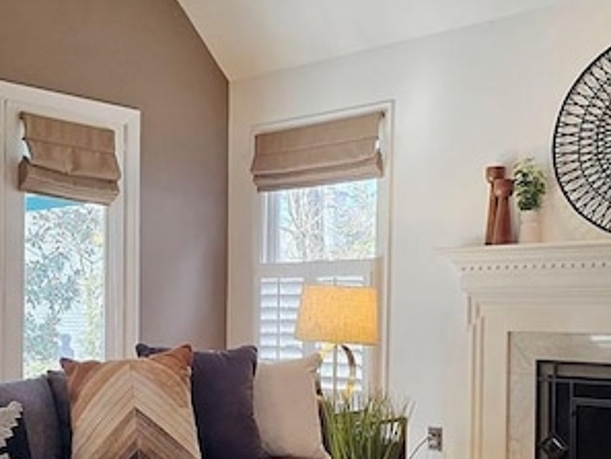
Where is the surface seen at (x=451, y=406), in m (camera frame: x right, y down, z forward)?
(0.74, 0.90, 4.53)

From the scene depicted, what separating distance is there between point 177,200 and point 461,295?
5.82 ft

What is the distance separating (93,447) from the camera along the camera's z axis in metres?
3.04

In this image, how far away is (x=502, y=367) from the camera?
435 centimetres

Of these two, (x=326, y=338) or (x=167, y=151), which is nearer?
(x=326, y=338)

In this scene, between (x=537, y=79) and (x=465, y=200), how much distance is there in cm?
66

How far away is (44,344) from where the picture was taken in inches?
175

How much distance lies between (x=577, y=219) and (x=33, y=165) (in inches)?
103

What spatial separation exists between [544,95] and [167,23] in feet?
7.15

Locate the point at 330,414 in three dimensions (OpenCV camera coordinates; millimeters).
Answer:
(68, 510, 2423)

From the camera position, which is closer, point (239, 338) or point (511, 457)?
point (511, 457)

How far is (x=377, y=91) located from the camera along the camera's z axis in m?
5.01

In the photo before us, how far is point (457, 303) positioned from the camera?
457 cm

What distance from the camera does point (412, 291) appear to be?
4.74 metres

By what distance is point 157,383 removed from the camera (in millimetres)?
3242

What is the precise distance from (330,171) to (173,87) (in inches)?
42.0

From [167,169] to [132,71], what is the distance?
594mm

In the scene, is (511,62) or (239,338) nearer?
(511,62)

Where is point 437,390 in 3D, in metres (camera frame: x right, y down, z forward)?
(0.67, 0.83, 4.59)

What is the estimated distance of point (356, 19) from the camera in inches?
195

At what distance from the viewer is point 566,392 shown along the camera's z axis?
4.19 metres
